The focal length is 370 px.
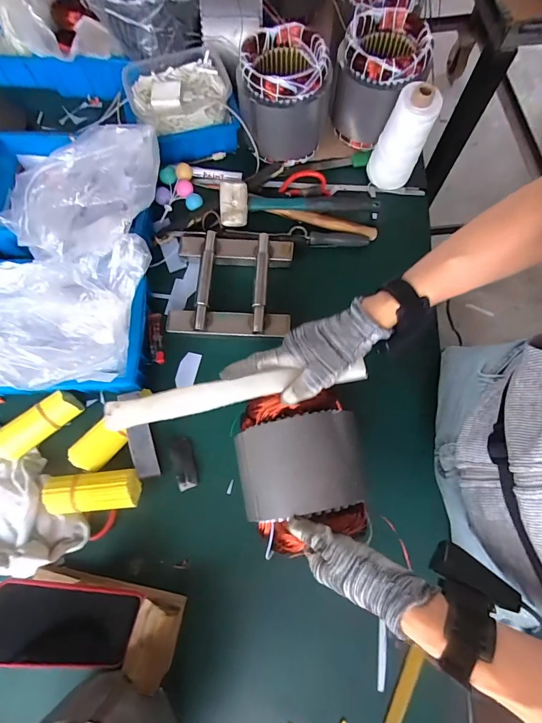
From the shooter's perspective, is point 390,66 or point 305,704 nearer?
point 305,704

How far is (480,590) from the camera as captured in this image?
0.32 m

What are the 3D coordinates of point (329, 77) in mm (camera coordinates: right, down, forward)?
(90, -435, 570)

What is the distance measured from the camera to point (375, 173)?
2.214ft

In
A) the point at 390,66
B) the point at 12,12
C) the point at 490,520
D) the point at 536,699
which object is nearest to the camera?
the point at 536,699

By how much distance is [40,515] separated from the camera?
1.679 ft

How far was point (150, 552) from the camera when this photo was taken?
0.52 m

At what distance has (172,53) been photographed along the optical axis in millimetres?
632

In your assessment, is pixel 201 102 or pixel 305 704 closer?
pixel 305 704

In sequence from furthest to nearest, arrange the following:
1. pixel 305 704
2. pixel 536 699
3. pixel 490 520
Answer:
pixel 305 704 > pixel 490 520 > pixel 536 699

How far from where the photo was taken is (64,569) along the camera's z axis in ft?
1.63

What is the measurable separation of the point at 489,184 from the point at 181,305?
1.70m

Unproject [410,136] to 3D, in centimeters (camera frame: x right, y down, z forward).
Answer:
(21.9, -35.4, 58.6)

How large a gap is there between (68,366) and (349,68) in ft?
2.09

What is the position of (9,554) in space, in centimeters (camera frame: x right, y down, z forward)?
(-34.8, 25.7, 49.4)

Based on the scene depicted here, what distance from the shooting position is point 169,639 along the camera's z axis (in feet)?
1.45

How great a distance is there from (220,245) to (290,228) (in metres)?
0.13

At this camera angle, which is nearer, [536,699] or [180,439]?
[536,699]

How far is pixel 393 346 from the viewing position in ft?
1.43

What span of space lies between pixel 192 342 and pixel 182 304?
0.265 feet

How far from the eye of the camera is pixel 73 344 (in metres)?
0.54

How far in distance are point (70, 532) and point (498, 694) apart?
498 millimetres

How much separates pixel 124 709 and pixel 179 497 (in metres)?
0.23
